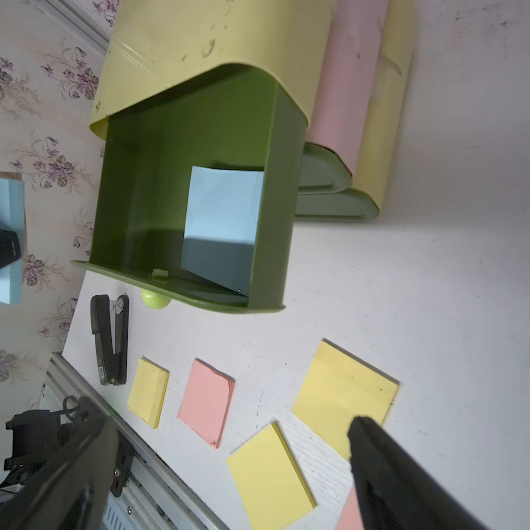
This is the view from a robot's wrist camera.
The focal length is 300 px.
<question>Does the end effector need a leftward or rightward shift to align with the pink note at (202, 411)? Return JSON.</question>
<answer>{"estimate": "left"}</answer>
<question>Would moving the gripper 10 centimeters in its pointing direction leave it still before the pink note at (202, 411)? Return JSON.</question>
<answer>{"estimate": true}</answer>
